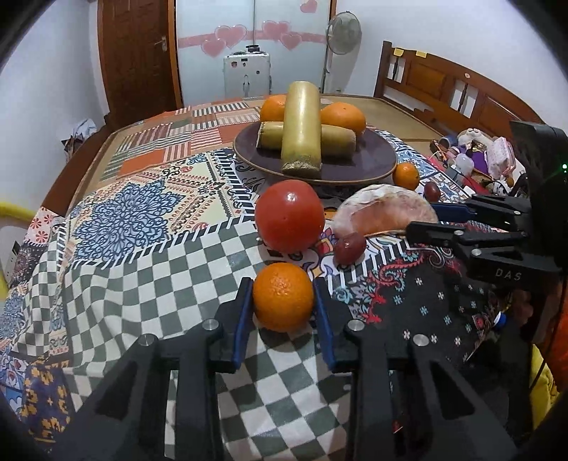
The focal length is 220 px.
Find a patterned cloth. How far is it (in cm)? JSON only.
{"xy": [164, 242], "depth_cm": 16.5}
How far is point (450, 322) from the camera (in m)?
0.113
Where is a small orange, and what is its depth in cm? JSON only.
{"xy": [283, 292], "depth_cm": 10.1}
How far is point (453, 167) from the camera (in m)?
0.524
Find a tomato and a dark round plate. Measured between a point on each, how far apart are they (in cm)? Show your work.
Tomato: pixel (288, 213), depth ≈ 12.9 cm
Dark round plate: pixel (373, 160), depth ≈ 23.6 cm
Offset across the image ≈ 12.6 cm
Depth offset = 23.6 - 12.9 = 10.7 cm
Total distance = √(offset across the image² + depth offset²) = √(12.6² + 10.7²) = 16.5 cm
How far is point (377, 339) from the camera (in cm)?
6.8
